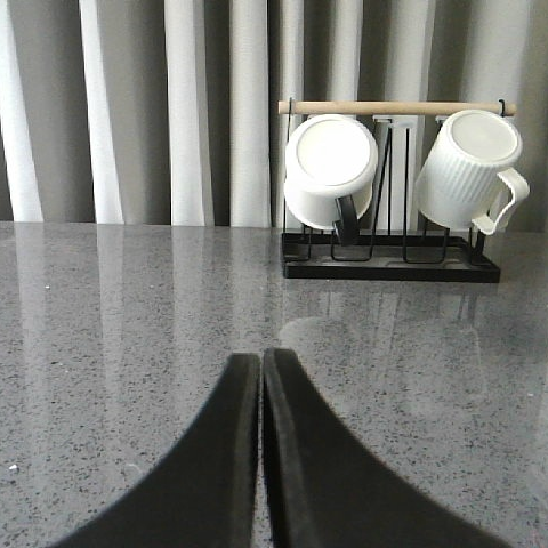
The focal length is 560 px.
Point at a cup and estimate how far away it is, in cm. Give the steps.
Pixel: (467, 170)
Edge pixels: (451, 229), (504, 120)
Apparent size = √((504 − 451)² + (229 − 120)²) = 121 px
Actual size ≈ 11.6 cm
Distance from the camera = focal length × actual size ÷ apparent size = 560 × 11.6 ÷ 121 = 53.7 cm
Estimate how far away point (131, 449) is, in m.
0.312
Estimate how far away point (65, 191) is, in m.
0.787
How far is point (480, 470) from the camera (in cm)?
30.0
